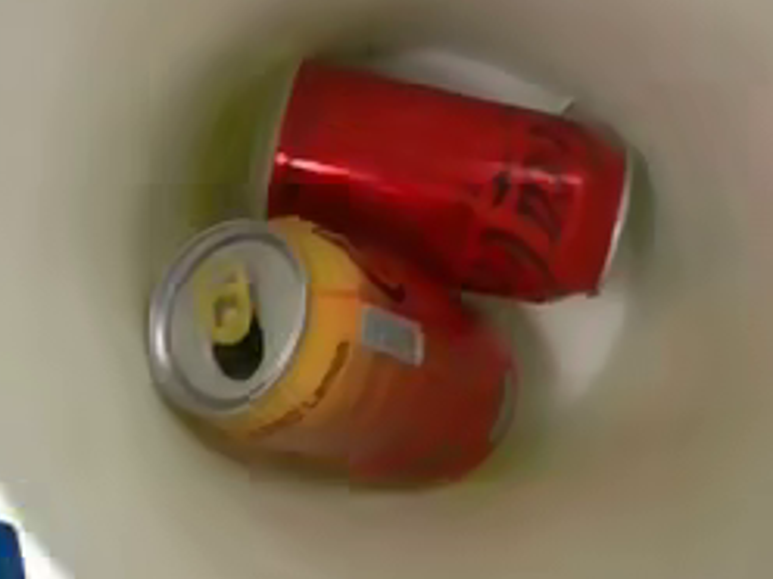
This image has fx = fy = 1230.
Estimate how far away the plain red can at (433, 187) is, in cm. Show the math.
Actual span ≈ 11.0 cm
Edge pixels: (276, 150), (619, 232)
Span in pixels = √((619 - 276)² + (232 - 150)²) = 353 px
Distance from the camera = focal length · actual span / span in pixels = 1230 · 11.0 / 353 = 38.3 cm
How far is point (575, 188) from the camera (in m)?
0.385
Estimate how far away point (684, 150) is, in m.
0.368
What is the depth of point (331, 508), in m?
0.333
